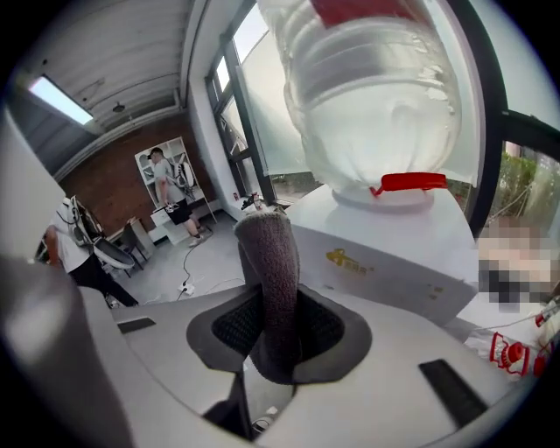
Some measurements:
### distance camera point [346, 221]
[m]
Roughly 0.17 m from the viewpoint.

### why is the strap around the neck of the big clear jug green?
it's not green, it's red

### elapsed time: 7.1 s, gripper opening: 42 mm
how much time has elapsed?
7.1 seconds have elapsed.

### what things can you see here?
a gripper, a dark fuzzy object, a clear jug, a white box, windows, shelves, people

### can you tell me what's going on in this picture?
a gripper is holding a dark fuzzy object in front of a white box with a big clear water jug on it, in a room with large windows and people in the background.

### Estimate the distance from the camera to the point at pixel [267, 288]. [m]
It's 0.09 m away.

